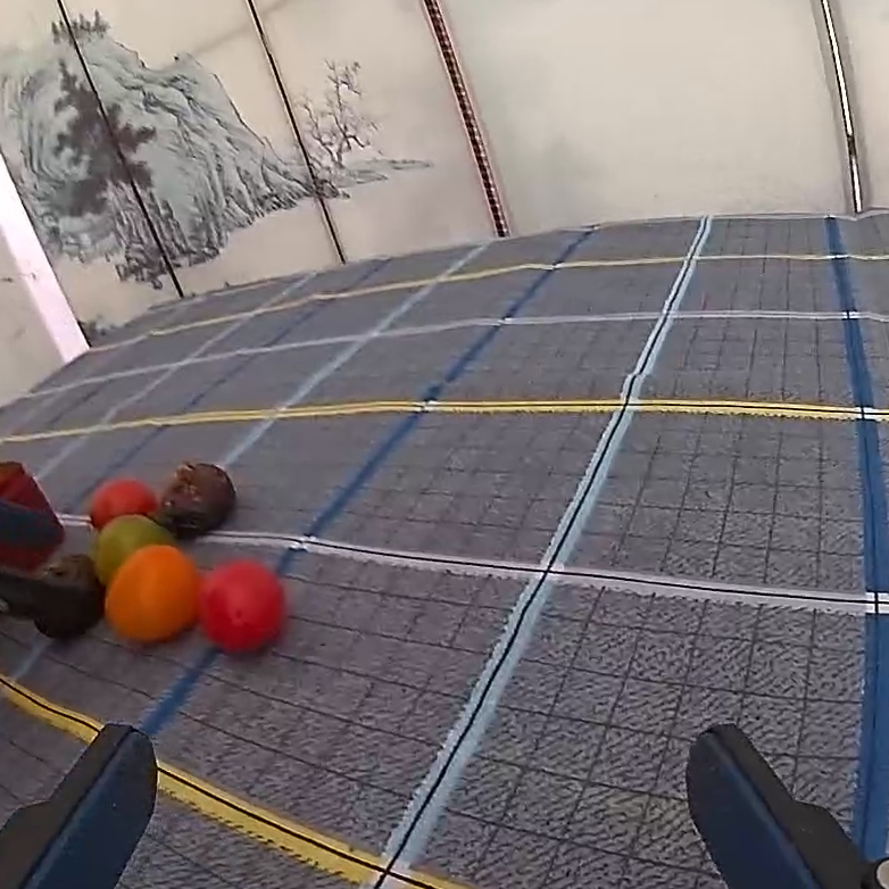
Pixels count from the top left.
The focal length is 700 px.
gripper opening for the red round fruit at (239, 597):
3.0 centimeters
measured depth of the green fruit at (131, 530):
27.0 centimeters
